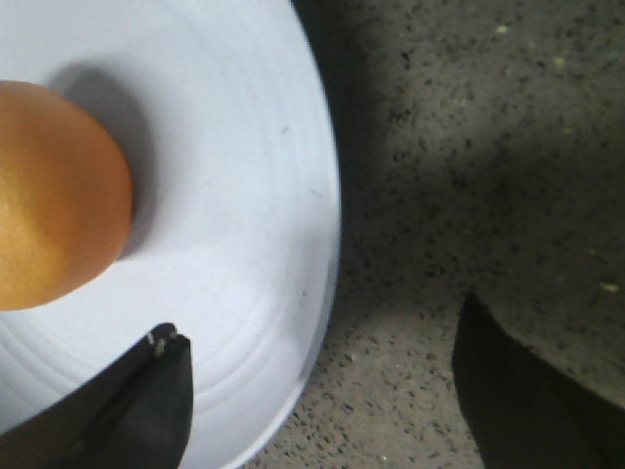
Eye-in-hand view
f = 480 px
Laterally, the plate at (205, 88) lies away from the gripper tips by 39 millimeters to the left.
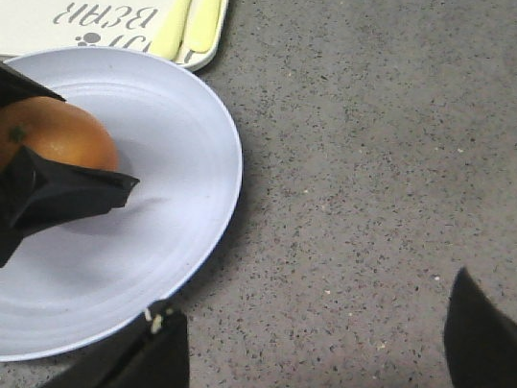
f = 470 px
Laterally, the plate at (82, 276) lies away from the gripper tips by 138 millimeters to the left.
